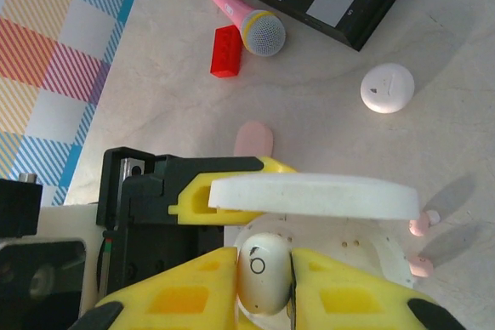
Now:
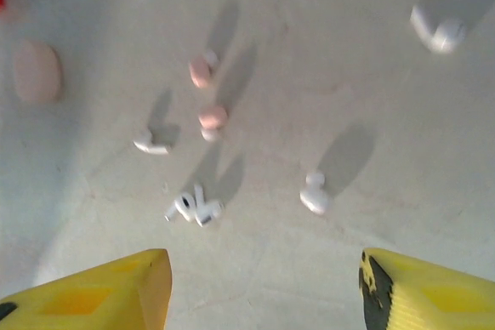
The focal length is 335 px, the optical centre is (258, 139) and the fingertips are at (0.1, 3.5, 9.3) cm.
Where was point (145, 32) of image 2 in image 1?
[369, 160]
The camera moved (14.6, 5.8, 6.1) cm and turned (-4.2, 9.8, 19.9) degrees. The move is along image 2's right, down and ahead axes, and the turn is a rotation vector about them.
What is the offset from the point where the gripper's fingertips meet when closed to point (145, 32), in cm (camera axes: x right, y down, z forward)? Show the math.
Same point in image 1: (369, 160)
Lens distortion: small
With the camera's turn undone = (369, 160) rotated by (4.2, -9.8, -19.9) degrees = (306, 108)
Shift in x = 306 - 145 = 161 px
Pixels from centre = 306 - 258 = 48 px
Depth = (focal length · move right - pixels from centre · move ahead) / shift = (335 · 14.6 - 48 · 6.1) / 161 = (4891 - 292.8) / 161 = 4598.2 / 161 = 28.6 cm
Right of the camera ≈ -9.8 cm
Down from the camera ≈ -9.2 cm
Offset = (right, down, depth) - fingertips = (-9.8, -9.2, 28.6) - (0.1, 3.5, 9.3) = (-9.9, -12.7, 19.3) cm
Would closing now pinch that exact spot? no
